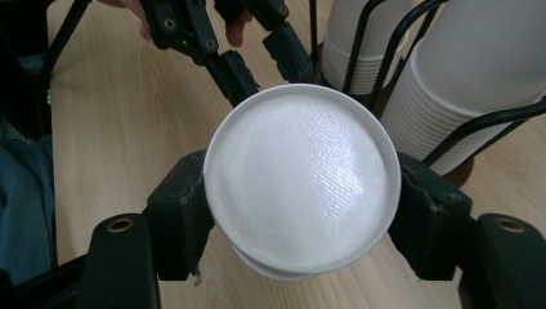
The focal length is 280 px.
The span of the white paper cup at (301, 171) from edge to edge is 0.055 metres.
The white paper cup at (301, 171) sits 0.083 metres from the camera.
